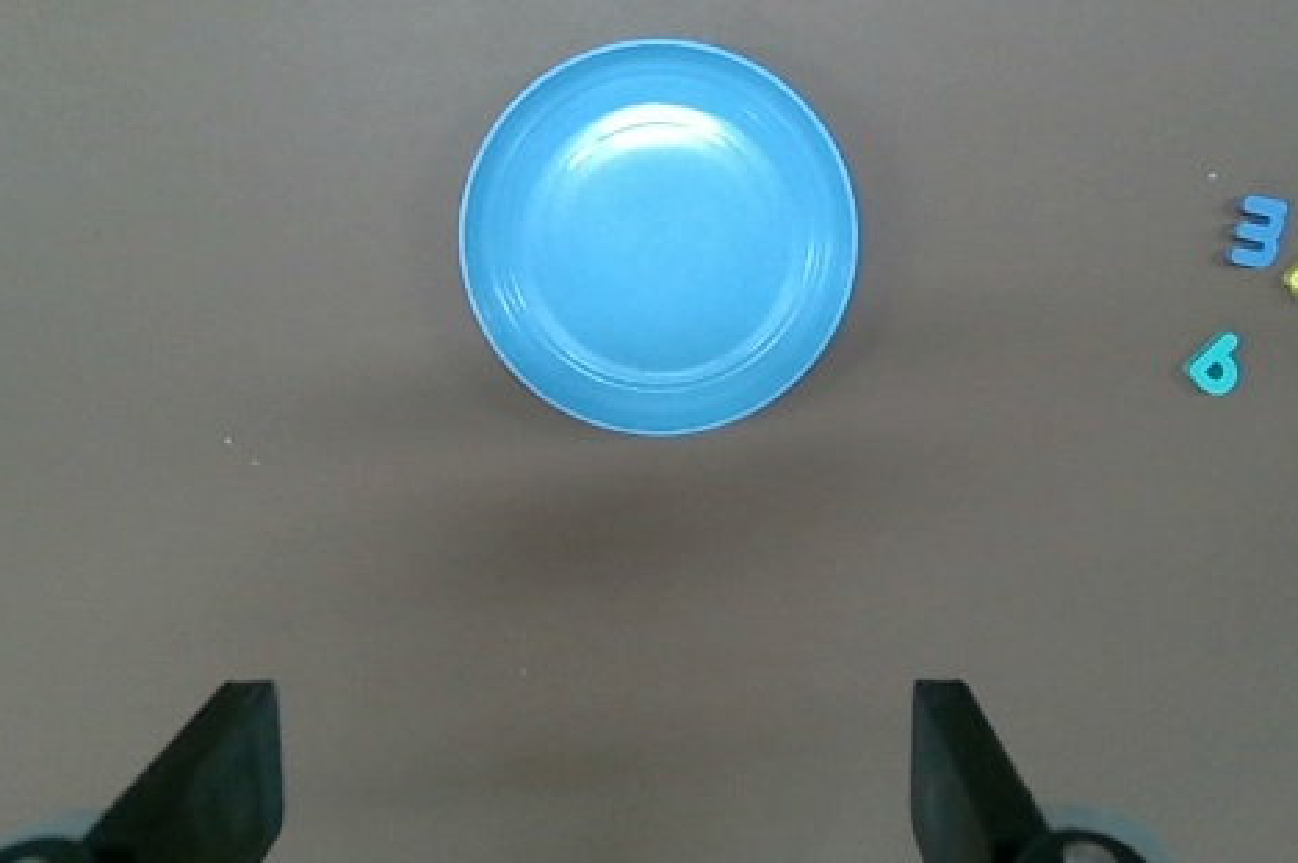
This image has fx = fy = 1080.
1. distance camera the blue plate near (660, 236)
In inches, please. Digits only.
21.7
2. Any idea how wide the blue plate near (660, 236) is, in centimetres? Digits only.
19.9
